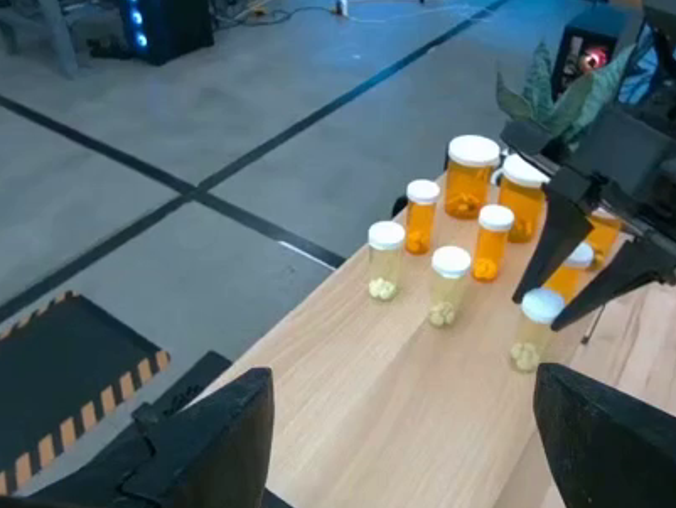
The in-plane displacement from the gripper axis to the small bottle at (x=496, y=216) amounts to 9.8 centimeters right and 3.1 centimeters down.
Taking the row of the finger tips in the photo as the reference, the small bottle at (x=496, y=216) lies above it.
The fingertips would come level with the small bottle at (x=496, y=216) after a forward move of 32.1 centimeters.
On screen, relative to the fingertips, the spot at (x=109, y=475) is lower.
